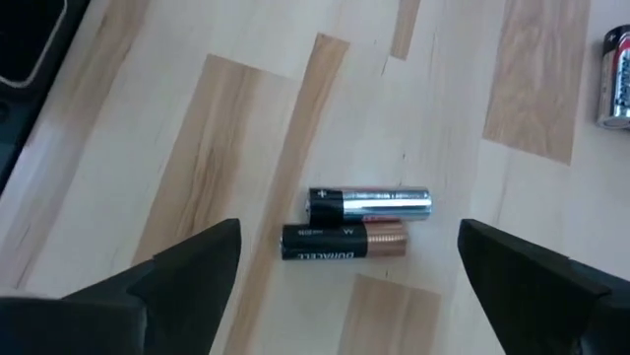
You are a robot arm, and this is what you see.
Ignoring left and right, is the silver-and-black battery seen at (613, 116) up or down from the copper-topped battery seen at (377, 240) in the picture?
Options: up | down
up

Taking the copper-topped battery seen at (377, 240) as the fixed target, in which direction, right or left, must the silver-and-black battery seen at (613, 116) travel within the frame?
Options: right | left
left

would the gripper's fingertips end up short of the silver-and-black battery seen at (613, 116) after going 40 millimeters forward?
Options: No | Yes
Yes

